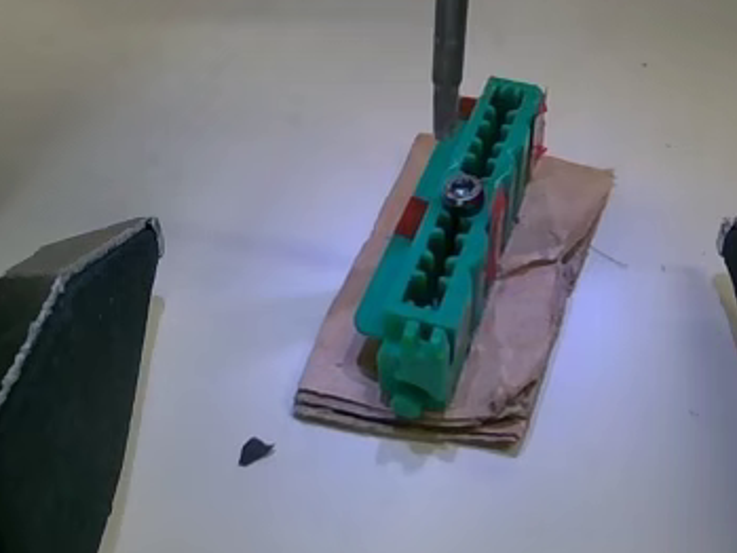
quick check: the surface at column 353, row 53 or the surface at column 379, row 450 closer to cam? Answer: the surface at column 379, row 450
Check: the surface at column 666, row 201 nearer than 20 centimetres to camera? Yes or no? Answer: yes
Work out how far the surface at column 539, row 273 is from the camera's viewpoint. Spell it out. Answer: eleven centimetres
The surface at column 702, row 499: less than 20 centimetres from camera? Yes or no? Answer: yes
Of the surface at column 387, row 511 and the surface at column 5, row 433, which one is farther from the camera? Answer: the surface at column 387, row 511
